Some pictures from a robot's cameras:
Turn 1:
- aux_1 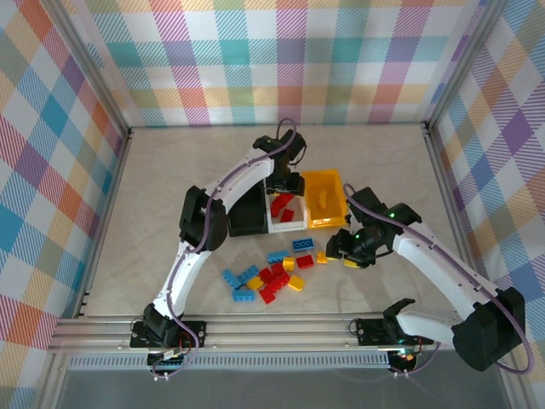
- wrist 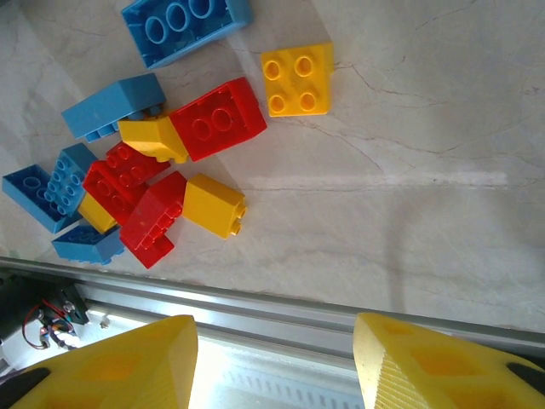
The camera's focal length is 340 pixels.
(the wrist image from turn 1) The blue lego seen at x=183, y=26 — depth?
about 17.2cm
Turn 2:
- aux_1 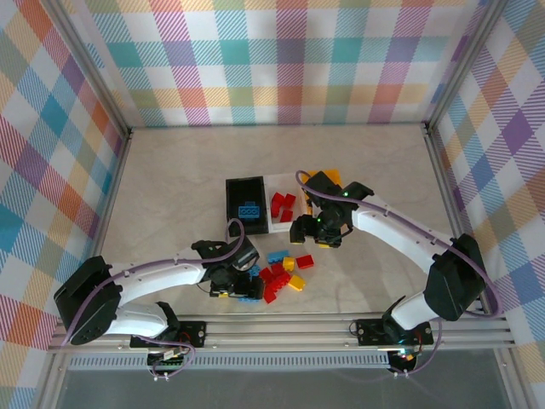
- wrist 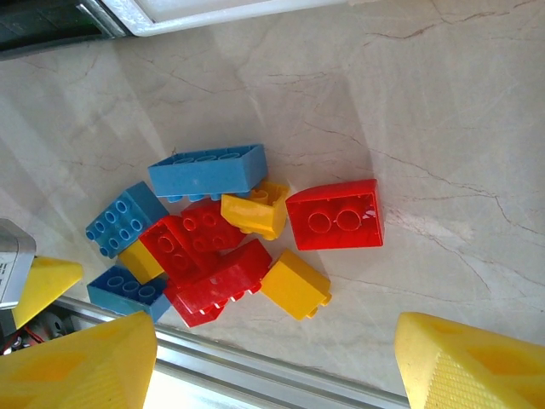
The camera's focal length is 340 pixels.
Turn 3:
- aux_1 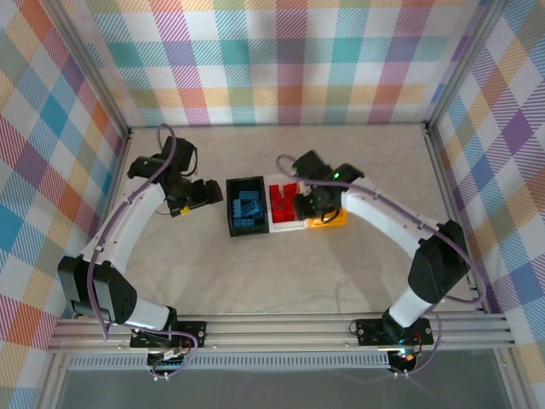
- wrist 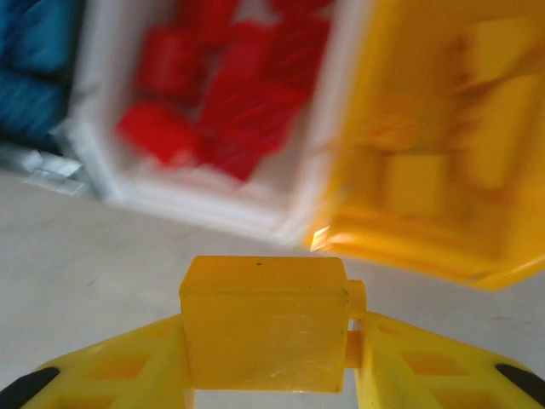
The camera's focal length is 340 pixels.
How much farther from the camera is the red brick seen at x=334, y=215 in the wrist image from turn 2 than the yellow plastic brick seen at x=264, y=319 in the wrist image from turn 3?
10.3cm
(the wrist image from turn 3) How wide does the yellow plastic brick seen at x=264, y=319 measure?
about 3.9cm
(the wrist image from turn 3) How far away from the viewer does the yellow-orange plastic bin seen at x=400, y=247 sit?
about 18.8cm
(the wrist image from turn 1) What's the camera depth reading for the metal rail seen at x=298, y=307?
about 26.2cm
